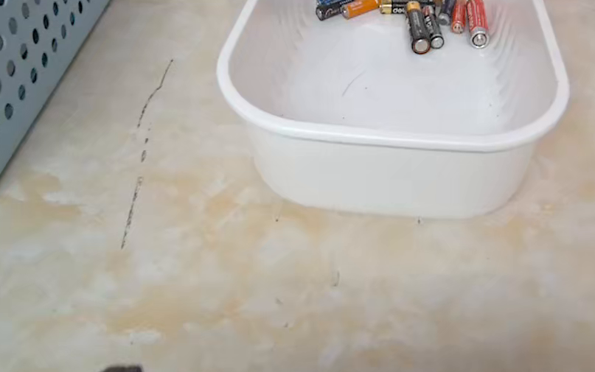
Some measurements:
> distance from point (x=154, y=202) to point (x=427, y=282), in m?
Approx. 0.145 m
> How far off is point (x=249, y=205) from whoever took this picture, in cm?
Approx. 26.8 cm
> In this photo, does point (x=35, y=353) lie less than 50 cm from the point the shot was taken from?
Yes
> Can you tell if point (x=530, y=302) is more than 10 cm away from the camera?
Yes
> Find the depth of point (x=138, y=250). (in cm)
Approx. 25.6 cm
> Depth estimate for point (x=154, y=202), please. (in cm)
Approx. 27.5 cm
